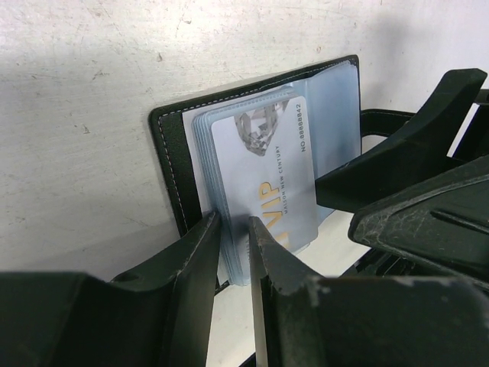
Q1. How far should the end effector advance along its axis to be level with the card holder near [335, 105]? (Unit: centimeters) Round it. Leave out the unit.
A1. 8

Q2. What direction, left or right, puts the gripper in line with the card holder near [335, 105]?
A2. right

